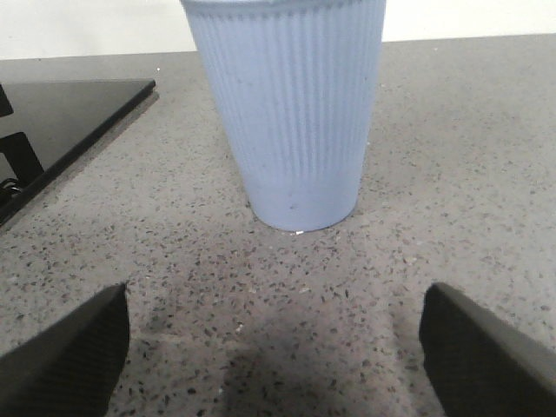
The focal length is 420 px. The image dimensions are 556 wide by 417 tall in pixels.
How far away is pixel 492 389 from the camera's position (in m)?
0.078

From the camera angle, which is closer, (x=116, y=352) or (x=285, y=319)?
(x=116, y=352)

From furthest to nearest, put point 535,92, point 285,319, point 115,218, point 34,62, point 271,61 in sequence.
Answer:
point 34,62, point 535,92, point 115,218, point 285,319, point 271,61

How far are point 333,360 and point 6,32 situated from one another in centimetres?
55.1

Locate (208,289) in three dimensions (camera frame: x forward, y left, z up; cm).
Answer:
(18.1, 3.1, -3.8)

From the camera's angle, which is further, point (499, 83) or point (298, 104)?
point (499, 83)

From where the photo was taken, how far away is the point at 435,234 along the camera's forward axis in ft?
0.637

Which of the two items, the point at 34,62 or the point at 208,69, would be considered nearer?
the point at 208,69

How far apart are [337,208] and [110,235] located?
0.117 m

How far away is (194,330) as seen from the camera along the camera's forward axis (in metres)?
0.165

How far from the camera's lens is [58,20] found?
48.4 centimetres

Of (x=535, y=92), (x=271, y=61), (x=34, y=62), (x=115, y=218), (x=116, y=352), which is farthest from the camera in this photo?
(x=34, y=62)

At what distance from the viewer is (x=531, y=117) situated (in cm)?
27.6

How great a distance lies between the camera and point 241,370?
5.85 inches

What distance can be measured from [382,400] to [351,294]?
44 millimetres

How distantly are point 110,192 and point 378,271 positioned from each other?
0.164 metres

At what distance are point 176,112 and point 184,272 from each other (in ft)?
0.633

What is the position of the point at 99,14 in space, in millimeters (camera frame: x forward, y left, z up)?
(472, 200, 204)

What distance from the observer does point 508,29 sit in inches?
16.24

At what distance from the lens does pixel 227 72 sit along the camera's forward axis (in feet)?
0.444

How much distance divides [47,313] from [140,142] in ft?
0.508

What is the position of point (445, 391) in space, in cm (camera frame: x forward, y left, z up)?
(9.4, -3.6, -4.2)

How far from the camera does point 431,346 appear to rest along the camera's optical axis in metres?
0.102
